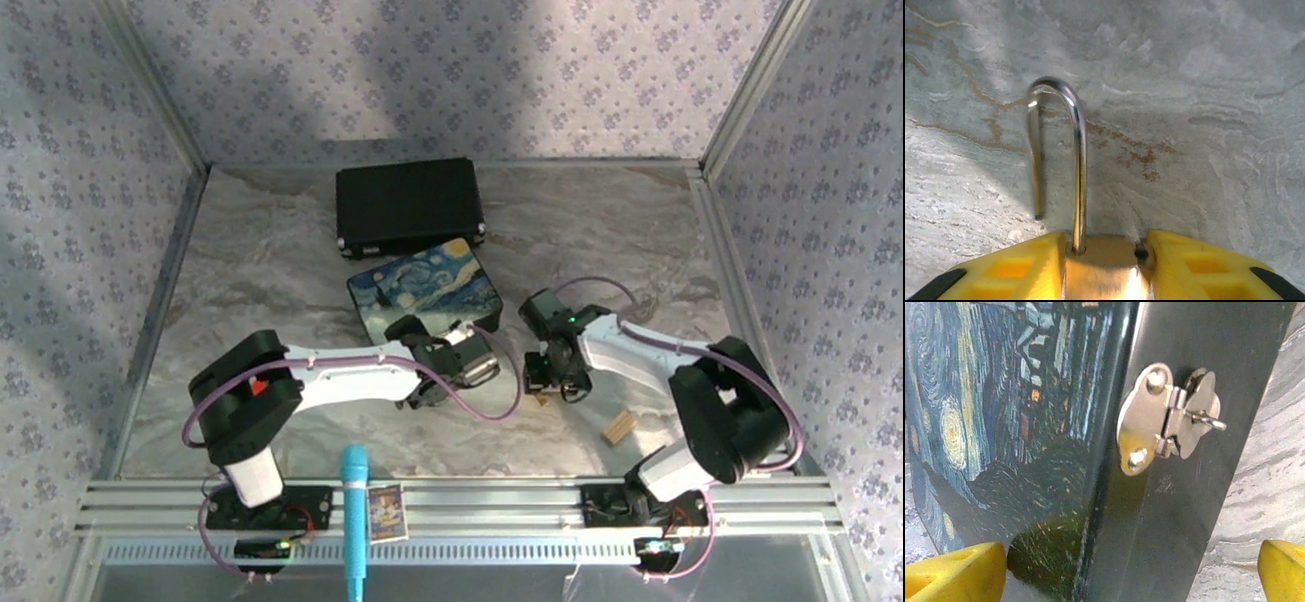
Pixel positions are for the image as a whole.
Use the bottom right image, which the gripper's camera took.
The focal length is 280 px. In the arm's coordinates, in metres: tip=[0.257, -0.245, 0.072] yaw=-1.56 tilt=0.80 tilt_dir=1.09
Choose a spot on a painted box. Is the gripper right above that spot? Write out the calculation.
Painted box: pixel (1004, 410)
Spot straight below the gripper: (1131, 557)
Offset right in the picture ≈ -0.023 m
Offset up in the picture ≈ 0.049 m
Picture right, in the arm's axes = (cos(yaw), sin(yaw)) = (cos(-1.56), sin(-1.56)) = (0.011, -1.000)
Picture up, in the arm's axes = (-sin(yaw), cos(yaw)) = (1.000, 0.011)
Move = offset right · picture right + offset up · picture up = -0.023 · (0.011, -1.000) + 0.049 · (1.000, 0.011) = (0.049, 0.024) m
Goal = tip + move = (0.257, -0.245) + (0.049, 0.024) = (0.306, -0.221) m
Length of the move = √(0.049² + 0.024²) = 0.055 m
Lined up (within 0.02 m)? 0.055 ≥ 0.02, so no
